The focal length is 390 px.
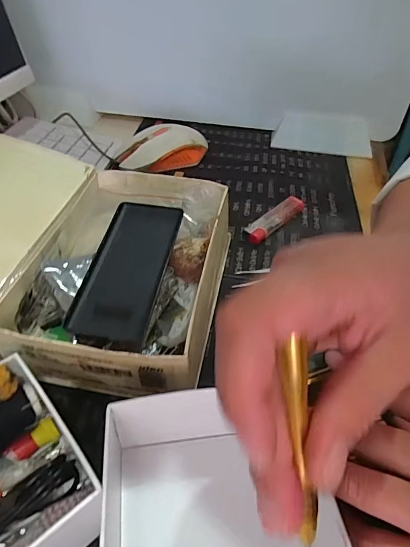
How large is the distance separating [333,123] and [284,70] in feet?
0.321

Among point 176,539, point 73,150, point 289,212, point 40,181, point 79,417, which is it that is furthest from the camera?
point 73,150

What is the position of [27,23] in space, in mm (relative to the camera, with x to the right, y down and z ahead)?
(-230, -323, 500)

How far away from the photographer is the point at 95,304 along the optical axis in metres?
0.266

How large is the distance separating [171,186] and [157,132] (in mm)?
138

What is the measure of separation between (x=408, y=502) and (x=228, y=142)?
18.46 inches

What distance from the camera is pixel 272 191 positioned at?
0.451m

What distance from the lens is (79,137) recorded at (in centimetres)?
48.0

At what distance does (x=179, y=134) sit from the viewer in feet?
1.556

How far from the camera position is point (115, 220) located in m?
0.314

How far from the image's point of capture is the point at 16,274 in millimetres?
266

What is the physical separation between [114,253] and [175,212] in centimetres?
5.9

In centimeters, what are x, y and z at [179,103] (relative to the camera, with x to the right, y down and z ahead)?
(-4.1, -26.7, 60.7)

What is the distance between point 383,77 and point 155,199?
0.415m

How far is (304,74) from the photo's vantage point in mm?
527

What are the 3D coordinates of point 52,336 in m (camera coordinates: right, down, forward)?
(-0.110, 0.045, 0.279)

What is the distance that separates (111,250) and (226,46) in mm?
316

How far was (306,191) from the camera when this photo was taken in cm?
45.8

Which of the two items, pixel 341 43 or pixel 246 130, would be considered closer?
pixel 341 43

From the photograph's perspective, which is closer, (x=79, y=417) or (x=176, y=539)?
(x=176, y=539)

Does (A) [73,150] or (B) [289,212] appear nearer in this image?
(B) [289,212]

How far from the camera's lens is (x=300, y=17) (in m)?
0.400

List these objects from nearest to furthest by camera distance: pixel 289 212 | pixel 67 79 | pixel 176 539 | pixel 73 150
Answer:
pixel 176 539 → pixel 289 212 → pixel 73 150 → pixel 67 79
